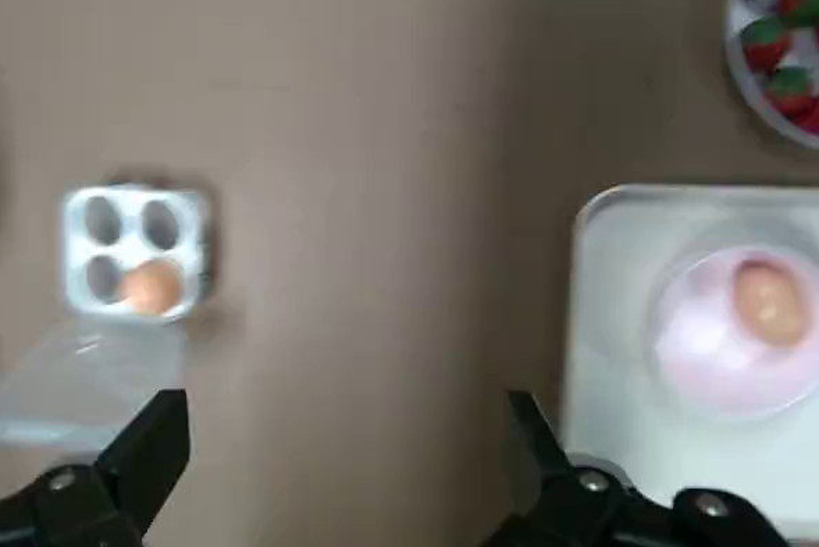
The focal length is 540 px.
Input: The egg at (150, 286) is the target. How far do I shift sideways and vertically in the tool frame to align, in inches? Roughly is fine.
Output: left: 6 and down: 1
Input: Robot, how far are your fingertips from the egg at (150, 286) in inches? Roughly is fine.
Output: 11
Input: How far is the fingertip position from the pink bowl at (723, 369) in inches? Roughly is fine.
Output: 14
